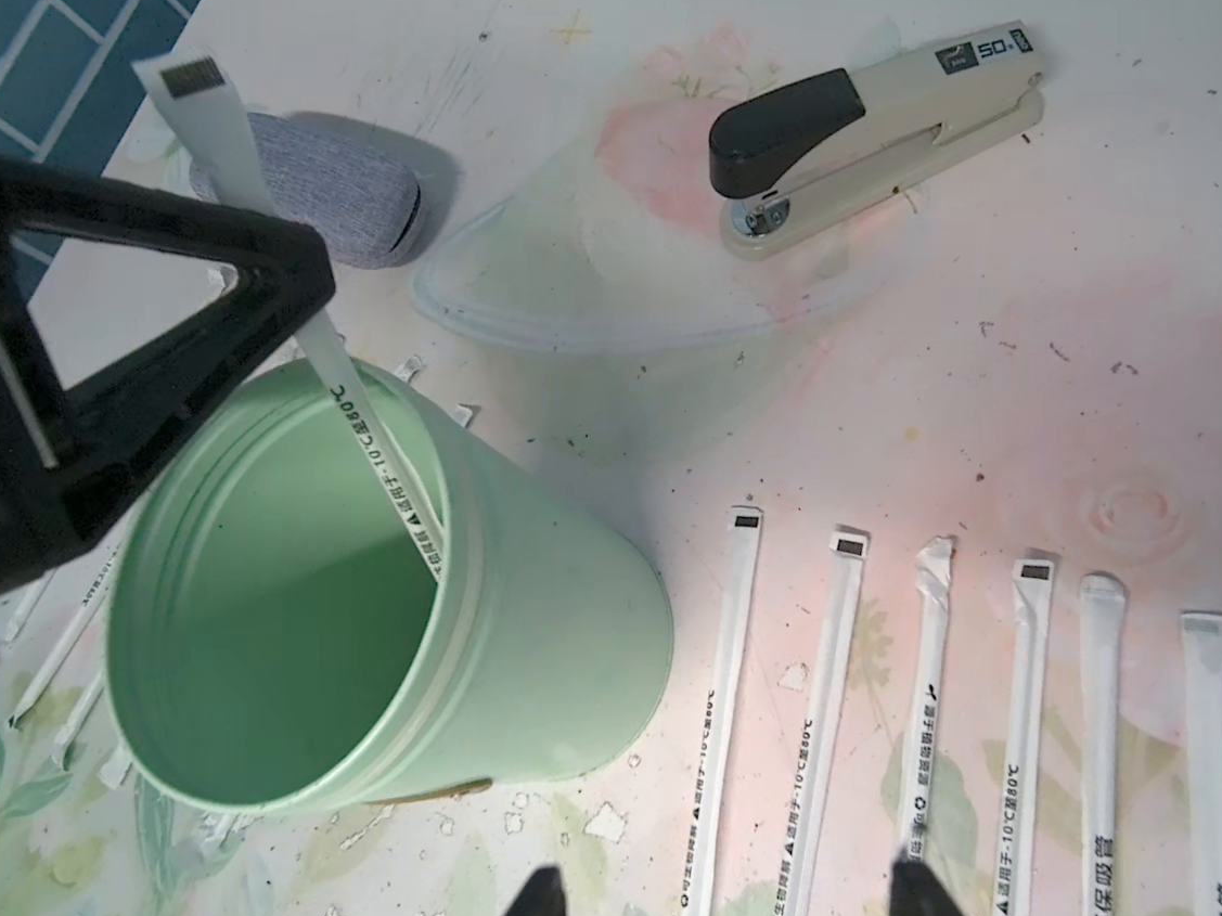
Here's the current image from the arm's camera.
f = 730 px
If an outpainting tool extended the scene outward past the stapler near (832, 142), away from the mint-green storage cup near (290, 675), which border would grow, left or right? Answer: right
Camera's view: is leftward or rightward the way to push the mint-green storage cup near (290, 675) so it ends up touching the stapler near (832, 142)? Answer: rightward
